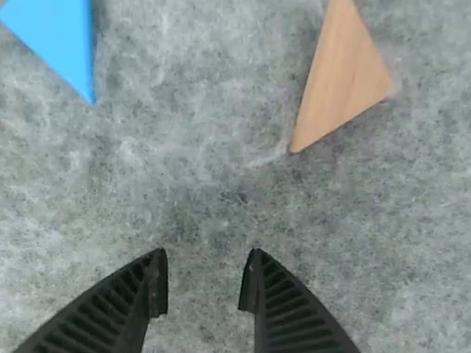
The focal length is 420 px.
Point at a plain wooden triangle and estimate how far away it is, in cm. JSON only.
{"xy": [343, 65], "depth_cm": 12.2}
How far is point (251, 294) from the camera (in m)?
0.109
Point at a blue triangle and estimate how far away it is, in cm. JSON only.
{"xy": [56, 23], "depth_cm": 11.7}
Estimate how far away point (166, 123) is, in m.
0.129
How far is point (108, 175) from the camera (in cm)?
13.0
